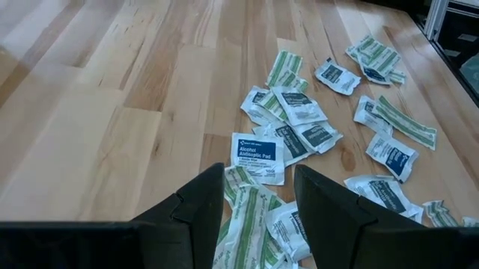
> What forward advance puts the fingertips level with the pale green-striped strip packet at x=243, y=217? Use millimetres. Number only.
61
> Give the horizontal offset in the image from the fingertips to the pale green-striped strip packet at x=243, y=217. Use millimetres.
8 to the left
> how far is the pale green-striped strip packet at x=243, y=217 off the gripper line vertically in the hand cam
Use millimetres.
69 down
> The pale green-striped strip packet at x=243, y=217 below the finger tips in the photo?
yes
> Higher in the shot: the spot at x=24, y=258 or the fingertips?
the fingertips
